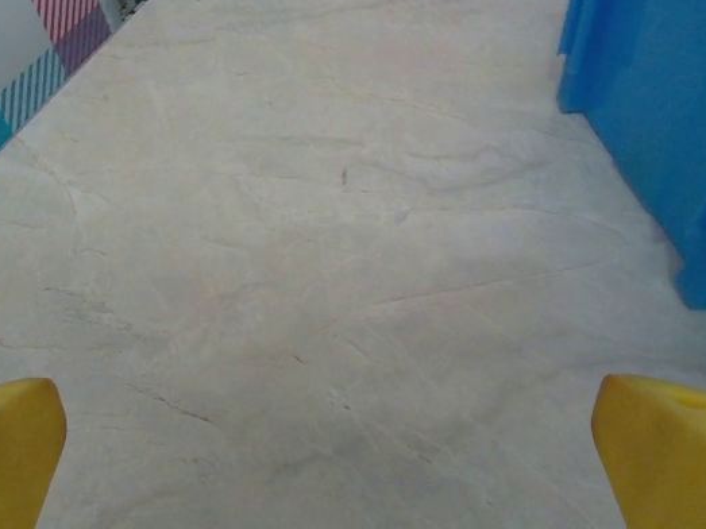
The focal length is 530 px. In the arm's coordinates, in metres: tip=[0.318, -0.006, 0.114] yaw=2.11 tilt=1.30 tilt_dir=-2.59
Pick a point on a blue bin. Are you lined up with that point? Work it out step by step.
Blue bin: pixel (660, 43)
Going straight down, the gripper lands: below the image
Error right in the image ≈ 0.141 m
Error up in the image ≈ 0.162 m
Image right, in the arm's axes = (cos(yaw), sin(yaw)) = (cos(2.11), sin(2.11)) = (-0.513, 0.858)
Image up, in the arm's axes = (-sin(yaw), cos(yaw)) = (-0.858, -0.513)
Move = error right × image right + error up × image up = 0.141 × (-0.513, 0.858) + 0.162 × (-0.858, -0.513) = (-0.211, 0.038) m
Goal = tip + move = (0.318, -0.006) + (-0.211, 0.038) = (0.107, 0.032) m
Length of the move = √((-0.211)² + 0.038²) = 0.214 m
Lined up (within 0.02 m)? 0.214 ≥ 0.02, so no
